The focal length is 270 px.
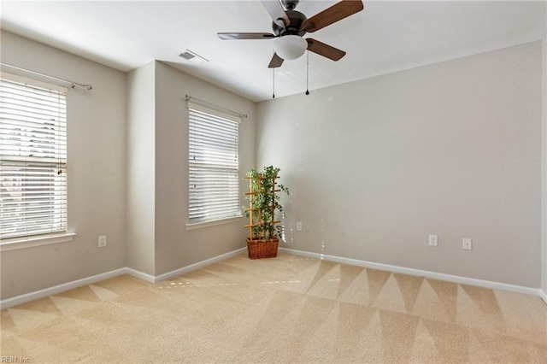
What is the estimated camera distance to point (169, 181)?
3.29 meters

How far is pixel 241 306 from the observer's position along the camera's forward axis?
2500 mm

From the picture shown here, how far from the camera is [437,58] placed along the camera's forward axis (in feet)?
10.1

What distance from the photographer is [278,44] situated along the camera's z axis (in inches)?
77.9

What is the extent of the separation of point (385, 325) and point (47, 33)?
400cm

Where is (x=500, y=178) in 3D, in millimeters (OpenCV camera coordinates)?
(2413, -41, 2852)

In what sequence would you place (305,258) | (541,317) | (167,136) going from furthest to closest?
(305,258) → (167,136) → (541,317)

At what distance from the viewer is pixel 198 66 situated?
329cm

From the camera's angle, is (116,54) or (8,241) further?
(116,54)

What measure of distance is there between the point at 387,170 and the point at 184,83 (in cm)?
287

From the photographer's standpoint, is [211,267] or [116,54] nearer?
[116,54]

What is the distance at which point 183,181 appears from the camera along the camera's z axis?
3471 mm

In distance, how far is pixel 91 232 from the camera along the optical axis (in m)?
3.09

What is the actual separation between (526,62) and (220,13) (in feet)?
10.1

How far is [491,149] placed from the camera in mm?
2896

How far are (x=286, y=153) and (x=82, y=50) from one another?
2.87 meters

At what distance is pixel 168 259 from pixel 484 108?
398cm

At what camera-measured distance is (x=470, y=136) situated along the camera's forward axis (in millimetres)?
2994

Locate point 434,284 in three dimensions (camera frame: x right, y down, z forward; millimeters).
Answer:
(1801, 1142, 2998)

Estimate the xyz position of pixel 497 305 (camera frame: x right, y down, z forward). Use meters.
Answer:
(2.09, 1.15, 2.50)

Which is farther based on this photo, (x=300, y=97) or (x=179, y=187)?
(x=300, y=97)

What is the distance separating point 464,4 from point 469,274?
268 cm

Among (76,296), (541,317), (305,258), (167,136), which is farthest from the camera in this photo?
(305,258)
